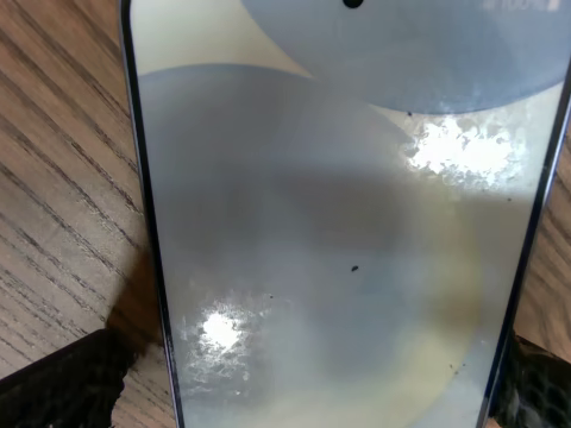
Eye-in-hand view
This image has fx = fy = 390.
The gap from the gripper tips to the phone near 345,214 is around 38 mm.
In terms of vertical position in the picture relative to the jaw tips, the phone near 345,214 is further up.
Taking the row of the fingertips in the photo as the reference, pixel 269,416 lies below it.
